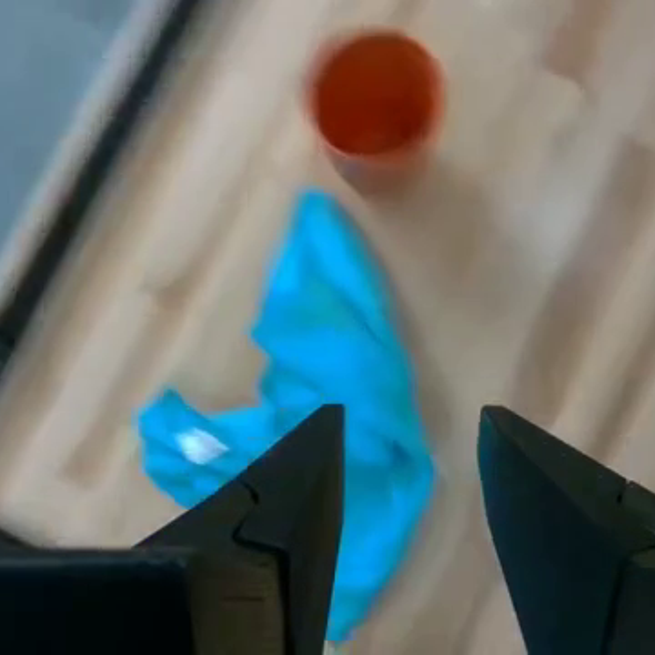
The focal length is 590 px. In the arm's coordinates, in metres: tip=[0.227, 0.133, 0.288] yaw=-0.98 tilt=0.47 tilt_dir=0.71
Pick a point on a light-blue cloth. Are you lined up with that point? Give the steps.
Light-blue cloth: at (324, 335)
Where the gripper would land: (412, 414)
Offset right in the picture ≈ -0.055 m
Offset up in the picture ≈ 0.049 m
Picture right, in the arm's axes = (cos(yaw), sin(yaw)) = (cos(-0.98), sin(-0.98)) = (0.557, -0.830)
Picture up, in the arm's axes = (-sin(yaw), cos(yaw)) = (0.830, 0.557)
Move = offset right × picture right + offset up × picture up = -0.055 × (0.557, -0.830) + 0.049 × (0.830, 0.557) = (0.010, 0.073) m
Goal = tip + move = (0.227, 0.133) + (0.010, 0.073) = (0.237, 0.206) m
Distance to move = √(0.010² + 0.073²) = 0.074 m
Lined up (within 0.02 m)? 0.074 ≥ 0.02, so no
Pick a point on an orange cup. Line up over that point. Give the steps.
Orange cup: at (373, 84)
Where the gripper would land: (412, 414)
Offset right in the picture ≈ -0.023 m
Offset up in the picture ≈ 0.207 m
Picture right, in the arm's axes = (cos(yaw), sin(yaw)) = (cos(-0.98), sin(-0.98)) = (0.557, -0.830)
Picture up, in the arm's axes = (-sin(yaw), cos(yaw)) = (0.830, 0.557)
Move = offset right × picture right + offset up × picture up = -0.023 × (0.557, -0.830) + 0.207 × (0.830, 0.557) = (0.159, 0.134) m
Goal = tip + move = (0.227, 0.133) + (0.159, 0.134) = (0.386, 0.267) m
Distance to move = √(0.159² + 0.134²) = 0.208 m
Lined up to begin with (within 0.02 m)? 0.208 ≥ 0.02, so no
